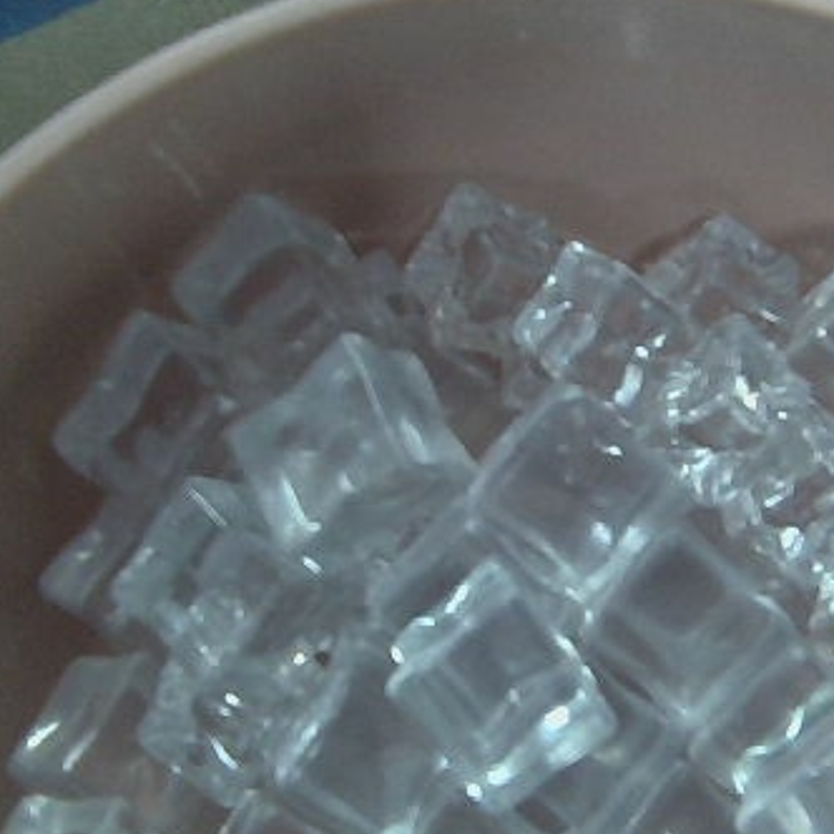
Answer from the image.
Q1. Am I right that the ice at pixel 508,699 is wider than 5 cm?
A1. no

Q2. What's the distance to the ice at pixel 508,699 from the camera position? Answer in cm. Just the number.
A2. 15.9

